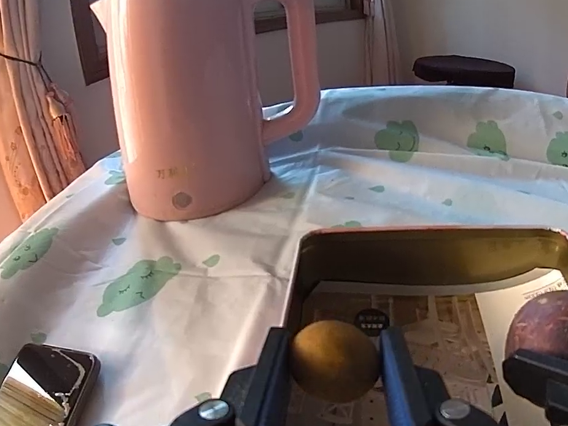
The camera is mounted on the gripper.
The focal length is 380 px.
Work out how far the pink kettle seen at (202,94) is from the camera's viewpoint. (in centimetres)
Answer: Roughly 26.4 centimetres.
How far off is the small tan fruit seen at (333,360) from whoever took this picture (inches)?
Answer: Depth: 4.0 inches.
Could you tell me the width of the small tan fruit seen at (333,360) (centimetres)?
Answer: I'd estimate 2.8 centimetres.
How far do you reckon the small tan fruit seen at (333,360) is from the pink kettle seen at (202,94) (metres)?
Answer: Roughly 0.242 metres in a straight line.
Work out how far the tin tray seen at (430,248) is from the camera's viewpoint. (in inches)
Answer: It's roughly 7.9 inches from the lens.
